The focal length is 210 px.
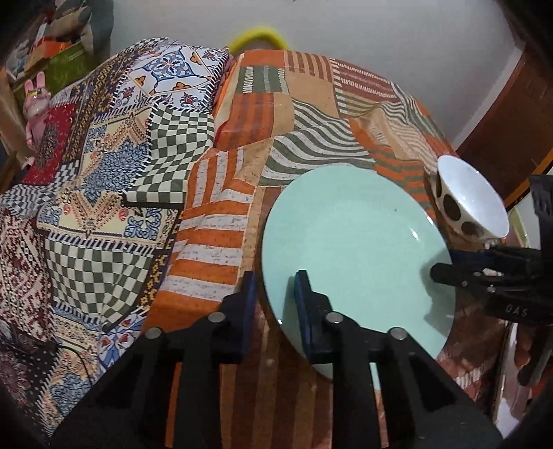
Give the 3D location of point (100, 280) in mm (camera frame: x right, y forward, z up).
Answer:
(-218, 187, -70)

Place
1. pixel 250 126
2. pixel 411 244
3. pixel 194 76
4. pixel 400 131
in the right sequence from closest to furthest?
1. pixel 411 244
2. pixel 250 126
3. pixel 194 76
4. pixel 400 131

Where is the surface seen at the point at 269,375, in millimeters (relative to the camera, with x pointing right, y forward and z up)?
(-4, 98, -86)

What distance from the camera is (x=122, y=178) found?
0.735 ft

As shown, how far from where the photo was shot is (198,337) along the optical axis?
6.5 centimetres

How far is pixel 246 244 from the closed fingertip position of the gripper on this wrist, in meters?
0.031

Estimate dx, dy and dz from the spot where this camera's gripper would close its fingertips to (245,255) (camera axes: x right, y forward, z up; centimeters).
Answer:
(-2.0, 0.4, 1.5)

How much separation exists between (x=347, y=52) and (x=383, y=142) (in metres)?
1.171

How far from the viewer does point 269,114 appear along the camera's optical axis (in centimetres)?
29.3

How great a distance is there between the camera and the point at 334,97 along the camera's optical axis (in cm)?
40.4

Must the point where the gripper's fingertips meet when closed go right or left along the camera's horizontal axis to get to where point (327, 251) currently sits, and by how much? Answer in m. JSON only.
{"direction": "right", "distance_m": 0.035}

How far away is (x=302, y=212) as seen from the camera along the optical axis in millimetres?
150

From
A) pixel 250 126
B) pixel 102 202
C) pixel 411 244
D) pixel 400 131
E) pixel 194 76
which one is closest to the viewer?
pixel 411 244

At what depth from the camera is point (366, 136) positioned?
0.284 metres

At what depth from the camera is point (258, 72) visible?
0.358 metres

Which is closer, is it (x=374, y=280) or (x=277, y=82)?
(x=374, y=280)

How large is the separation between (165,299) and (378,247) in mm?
166

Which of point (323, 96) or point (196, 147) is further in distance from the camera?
point (323, 96)

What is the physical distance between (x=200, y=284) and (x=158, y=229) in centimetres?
13.0

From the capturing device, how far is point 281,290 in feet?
0.383

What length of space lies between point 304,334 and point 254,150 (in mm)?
174

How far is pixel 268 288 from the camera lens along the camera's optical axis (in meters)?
0.114

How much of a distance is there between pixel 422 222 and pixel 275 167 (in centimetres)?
15.5

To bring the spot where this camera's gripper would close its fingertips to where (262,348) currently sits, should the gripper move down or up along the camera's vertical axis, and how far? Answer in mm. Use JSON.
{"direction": "down", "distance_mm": 37}

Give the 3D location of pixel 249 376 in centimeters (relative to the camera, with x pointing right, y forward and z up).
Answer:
(-1.6, 9.6, -8.6)

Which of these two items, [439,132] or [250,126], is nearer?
[250,126]

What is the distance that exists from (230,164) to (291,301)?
5.75 inches
